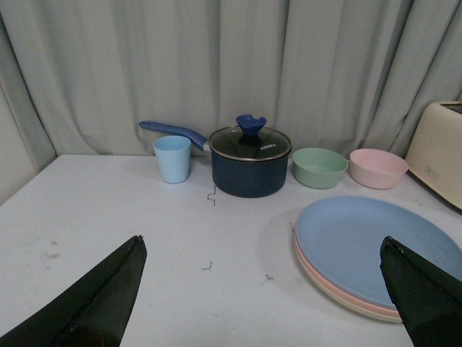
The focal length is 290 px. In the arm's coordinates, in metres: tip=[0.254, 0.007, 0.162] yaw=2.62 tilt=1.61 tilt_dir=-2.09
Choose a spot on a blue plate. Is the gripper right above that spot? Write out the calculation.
Blue plate: at (375, 242)
Where the gripper would land: below the picture
Error right in the picture ≈ 0.236 m
Error up in the picture ≈ 0.282 m
Picture right, in the arm's axes = (cos(yaw), sin(yaw)) = (cos(2.62), sin(2.62)) = (-0.867, 0.498)
Picture up, in the arm's axes = (-sin(yaw), cos(yaw)) = (-0.498, -0.867)
Move = error right × picture right + error up × picture up = 0.236 × (-0.867, 0.498) + 0.282 × (-0.498, -0.867) = (-0.345, -0.127) m
New position = tip + move = (0.254, 0.007) + (-0.345, -0.127) = (-0.091, -0.120) m
Length of the move = √((-0.345)² + (-0.127)²) = 0.368 m
Lined up (within 0.02 m)? 0.368 ≥ 0.02, so no
